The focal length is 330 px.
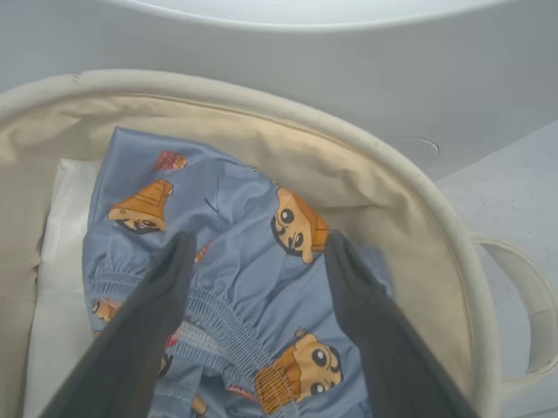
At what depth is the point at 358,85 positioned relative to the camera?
197 mm

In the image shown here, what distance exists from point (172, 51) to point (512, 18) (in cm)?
17.0

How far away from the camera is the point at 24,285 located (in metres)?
0.225

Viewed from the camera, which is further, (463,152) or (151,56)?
(463,152)

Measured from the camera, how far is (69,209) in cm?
23.4

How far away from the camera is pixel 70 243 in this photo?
0.775ft

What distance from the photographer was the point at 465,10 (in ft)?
0.507

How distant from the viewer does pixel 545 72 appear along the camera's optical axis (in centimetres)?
19.1

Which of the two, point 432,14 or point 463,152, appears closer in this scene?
point 432,14

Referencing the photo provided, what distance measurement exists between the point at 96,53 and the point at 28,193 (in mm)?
109

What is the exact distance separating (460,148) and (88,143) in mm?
290

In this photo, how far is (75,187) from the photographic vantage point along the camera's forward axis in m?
0.228

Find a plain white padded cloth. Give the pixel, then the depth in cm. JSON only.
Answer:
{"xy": [66, 239], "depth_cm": 23.6}

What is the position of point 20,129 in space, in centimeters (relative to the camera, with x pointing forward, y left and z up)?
(17.2, 14.3, 4.4)

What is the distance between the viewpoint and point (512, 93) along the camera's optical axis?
0.691 feet

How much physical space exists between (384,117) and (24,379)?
1.024 ft

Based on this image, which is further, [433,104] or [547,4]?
[433,104]

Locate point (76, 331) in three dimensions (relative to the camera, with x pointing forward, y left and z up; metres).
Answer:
(0.224, 0.143, -0.087)
